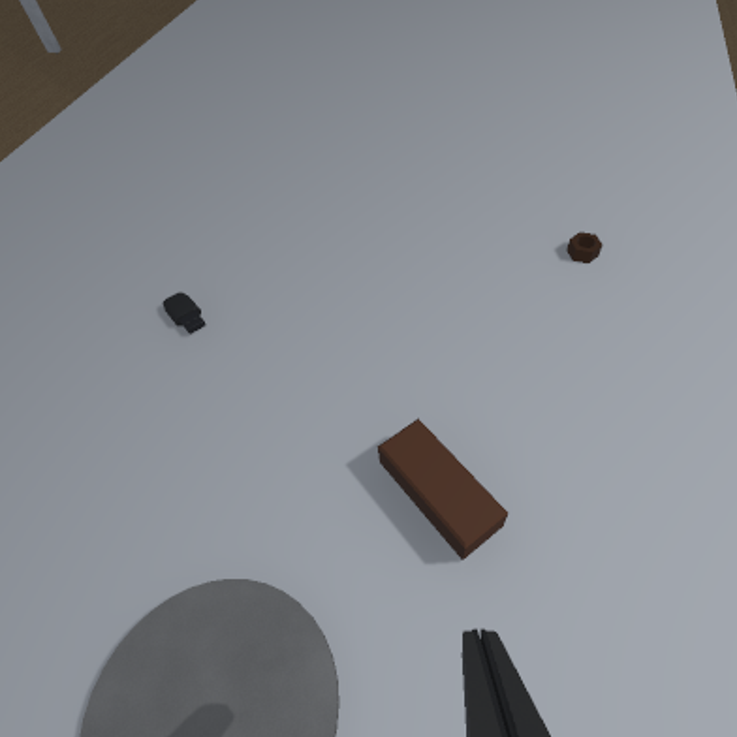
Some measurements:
Camera distance of the block near (442, 487)? Tell me briefly. From where the picture was taken, the block near (442, 487) is about 23.1 centimetres away.
Depth reading at the nut near (583, 247)? Tell me briefly. Seen from the camera, the nut near (583, 247) lies at a depth of 35.3 centimetres.
What distance separates the coaster near (207, 732) from the camera? Tell me briefly. Measured from the camera, the coaster near (207, 732) is 19.6 centimetres away.
Estimate how far from the lens the plug near (185, 313) is. Tell me briefly. Looking through the camera, the plug near (185, 313) is about 33.5 centimetres away.
If I drew a straight line from the coaster near (207, 732) to the plug near (185, 313), how long would it be? Tell me briefly. The plug near (185, 313) lies at a distance from the coaster near (207, 732) of about 23.4 centimetres.
From the camera, how far is pixel (79, 544)? Tell me briefly. Along the camera's viewing axis, pixel (79, 544) is 25.4 centimetres out.
How far is the nut near (583, 247) away from the block near (442, 487)? Tell me briefly. A string stretched from the nut near (583, 247) to the block near (442, 487) would measure 22.1 centimetres.
